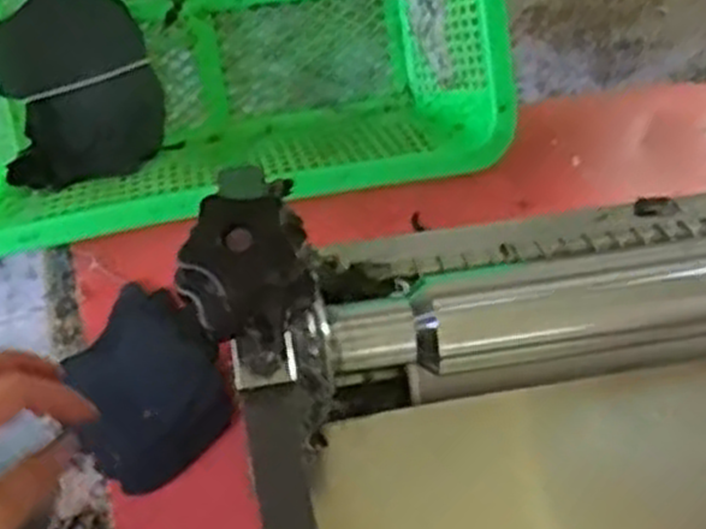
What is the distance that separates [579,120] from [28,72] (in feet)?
1.27

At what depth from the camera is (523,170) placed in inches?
25.79

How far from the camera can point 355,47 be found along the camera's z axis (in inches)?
28.45

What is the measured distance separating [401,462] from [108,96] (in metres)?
0.37

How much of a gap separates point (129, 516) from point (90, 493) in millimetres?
29

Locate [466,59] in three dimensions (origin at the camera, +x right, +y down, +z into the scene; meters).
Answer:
(0.079, -0.144, 0.655)

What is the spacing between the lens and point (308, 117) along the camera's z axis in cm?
72.7

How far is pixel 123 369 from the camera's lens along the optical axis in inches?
23.54

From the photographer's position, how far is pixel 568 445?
0.42m

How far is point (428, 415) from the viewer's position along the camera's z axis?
1.358 ft

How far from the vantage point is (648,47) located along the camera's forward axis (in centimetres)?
102.6

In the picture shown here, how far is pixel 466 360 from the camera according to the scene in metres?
0.39

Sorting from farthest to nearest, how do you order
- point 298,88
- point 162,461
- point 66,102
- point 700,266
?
point 298,88 → point 66,102 → point 162,461 → point 700,266

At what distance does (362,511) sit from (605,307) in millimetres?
139

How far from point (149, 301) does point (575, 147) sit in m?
0.32

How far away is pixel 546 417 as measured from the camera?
0.42 meters

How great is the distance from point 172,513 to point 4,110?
0.32 meters

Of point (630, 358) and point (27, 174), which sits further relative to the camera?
point (27, 174)

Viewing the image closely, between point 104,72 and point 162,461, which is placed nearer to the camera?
point 162,461

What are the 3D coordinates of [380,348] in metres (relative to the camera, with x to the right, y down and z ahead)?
(0.012, 0.035, 0.393)

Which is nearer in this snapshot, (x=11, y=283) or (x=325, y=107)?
(x=325, y=107)

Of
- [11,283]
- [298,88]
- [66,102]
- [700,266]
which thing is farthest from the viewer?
[11,283]

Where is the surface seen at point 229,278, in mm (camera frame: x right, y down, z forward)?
(-39, 4, 294)
